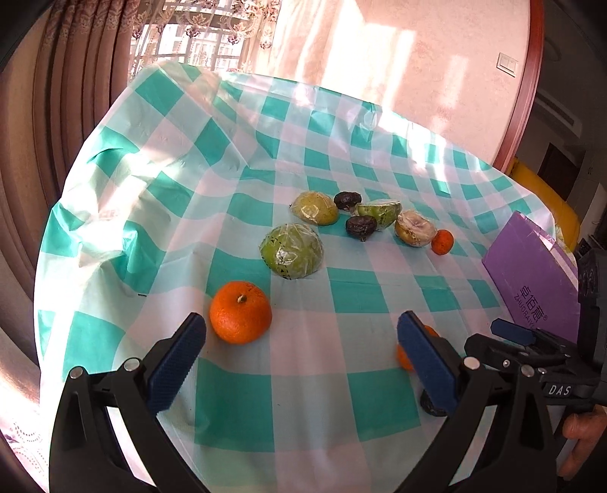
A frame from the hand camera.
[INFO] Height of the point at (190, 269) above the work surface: 1.5 centimeters
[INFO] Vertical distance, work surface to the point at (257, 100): 10.1 centimeters
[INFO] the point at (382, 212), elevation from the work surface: 3.7 centimeters
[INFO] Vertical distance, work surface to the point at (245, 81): 14.2 centimeters
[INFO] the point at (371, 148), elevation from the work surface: 4.8 centimeters
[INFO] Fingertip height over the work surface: 5.0 centimeters
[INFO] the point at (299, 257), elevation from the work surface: 2.1 centimeters
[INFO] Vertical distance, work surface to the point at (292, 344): 0.0 centimeters
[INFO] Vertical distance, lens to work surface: 15.8 centimeters
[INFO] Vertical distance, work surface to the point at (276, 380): 0.0 centimeters
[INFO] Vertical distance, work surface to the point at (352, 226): 1.7 centimeters
